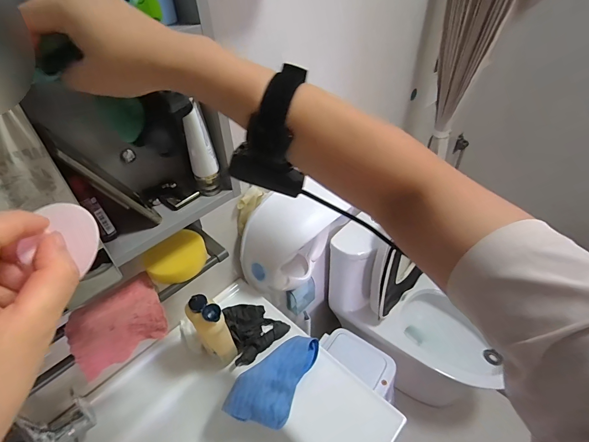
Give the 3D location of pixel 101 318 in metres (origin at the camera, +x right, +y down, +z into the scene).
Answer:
(-0.281, 0.142, 0.476)

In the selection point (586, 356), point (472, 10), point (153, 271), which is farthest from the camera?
point (472, 10)

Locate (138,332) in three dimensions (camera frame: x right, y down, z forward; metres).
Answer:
(-0.238, 0.169, 0.496)

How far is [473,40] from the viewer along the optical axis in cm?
88.0

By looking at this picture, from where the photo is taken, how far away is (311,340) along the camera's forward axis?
68.3 centimetres

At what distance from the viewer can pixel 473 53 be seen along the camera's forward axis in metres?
0.894

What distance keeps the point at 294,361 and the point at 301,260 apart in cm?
39.8

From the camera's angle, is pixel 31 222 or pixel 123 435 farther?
pixel 123 435

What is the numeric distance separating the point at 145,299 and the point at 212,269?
32.3 cm

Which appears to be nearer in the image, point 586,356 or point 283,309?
point 586,356

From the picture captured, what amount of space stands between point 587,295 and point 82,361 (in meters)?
0.541

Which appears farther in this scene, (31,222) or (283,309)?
(283,309)

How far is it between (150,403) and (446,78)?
1.159 meters

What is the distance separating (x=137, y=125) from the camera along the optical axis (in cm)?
30.2

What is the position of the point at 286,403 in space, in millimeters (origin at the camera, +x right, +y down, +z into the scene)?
(-16, 352, 629)

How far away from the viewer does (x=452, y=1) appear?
0.880m

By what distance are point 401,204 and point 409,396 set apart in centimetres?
163.9

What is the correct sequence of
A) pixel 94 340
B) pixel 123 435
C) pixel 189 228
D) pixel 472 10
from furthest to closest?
1. pixel 472 10
2. pixel 123 435
3. pixel 189 228
4. pixel 94 340

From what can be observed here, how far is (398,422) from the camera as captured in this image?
1.989 feet

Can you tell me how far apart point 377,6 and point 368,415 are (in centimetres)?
101.5

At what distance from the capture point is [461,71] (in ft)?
3.094

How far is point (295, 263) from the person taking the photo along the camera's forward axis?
102.9cm

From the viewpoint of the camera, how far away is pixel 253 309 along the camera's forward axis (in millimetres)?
781
